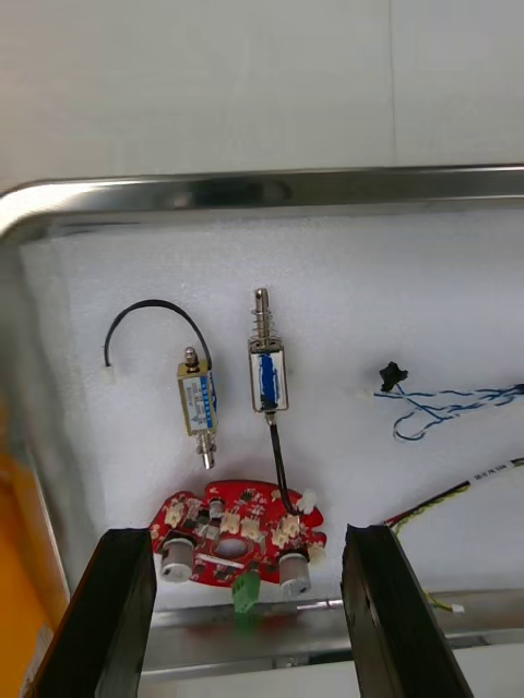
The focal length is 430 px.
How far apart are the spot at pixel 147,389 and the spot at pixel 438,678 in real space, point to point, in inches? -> 6.1in
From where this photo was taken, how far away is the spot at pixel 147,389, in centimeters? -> 19.8cm
